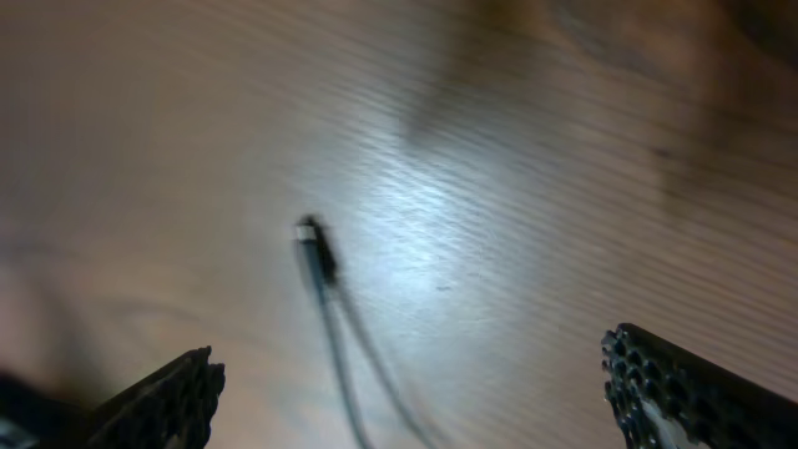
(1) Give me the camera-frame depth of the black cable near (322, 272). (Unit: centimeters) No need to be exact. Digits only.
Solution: 18
